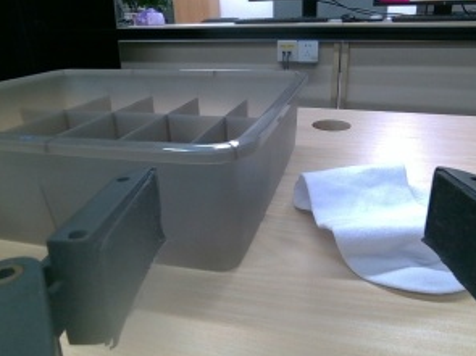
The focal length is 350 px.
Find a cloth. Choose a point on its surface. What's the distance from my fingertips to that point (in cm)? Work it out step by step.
Where the fingertips would meet: pixel (290, 184), depth ≈ 11.2 cm
Cloth: pixel (363, 202), depth ≈ 24.1 cm
Forward = object depth − fingertip depth = 24.1 − 11.2 = 12.9 cm
Right of the fingertips ≈ 6.1 cm
Down from the fingertips ≈ 2.0 cm
Straight-line distance = √(forward² + right² + down²) = √(12.9² + 6.1² + 2.0²) = 14.4 cm
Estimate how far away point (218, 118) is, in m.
0.325
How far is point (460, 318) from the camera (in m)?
0.162
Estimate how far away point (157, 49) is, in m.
1.506
